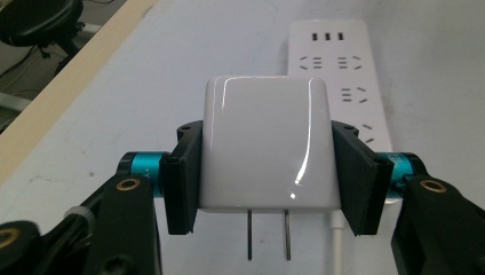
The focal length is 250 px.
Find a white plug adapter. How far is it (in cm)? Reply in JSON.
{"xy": [270, 170], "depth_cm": 9.1}
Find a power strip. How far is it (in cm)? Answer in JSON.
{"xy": [331, 54], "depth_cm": 26.3}
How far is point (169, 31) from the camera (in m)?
0.365
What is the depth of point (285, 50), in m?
0.315
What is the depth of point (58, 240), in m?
0.061
